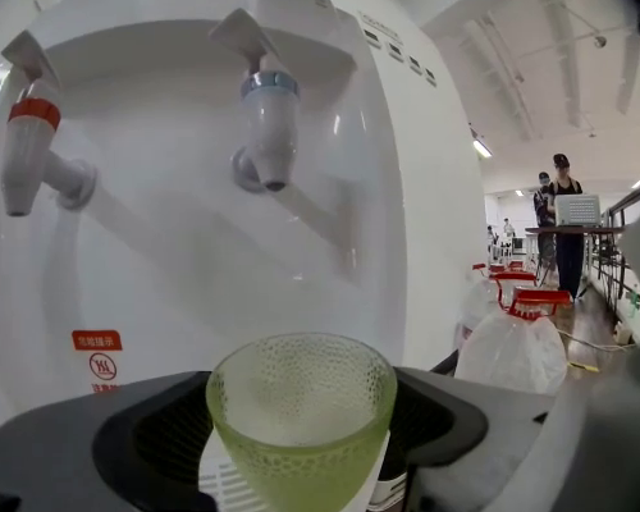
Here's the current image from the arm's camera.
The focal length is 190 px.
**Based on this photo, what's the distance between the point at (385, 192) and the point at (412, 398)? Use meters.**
0.54 m

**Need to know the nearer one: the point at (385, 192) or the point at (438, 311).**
the point at (385, 192)

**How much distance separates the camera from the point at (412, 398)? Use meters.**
0.07 m

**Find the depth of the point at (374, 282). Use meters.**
0.50 m

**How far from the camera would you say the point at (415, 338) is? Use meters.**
0.59 m

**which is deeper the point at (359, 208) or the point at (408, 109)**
the point at (408, 109)

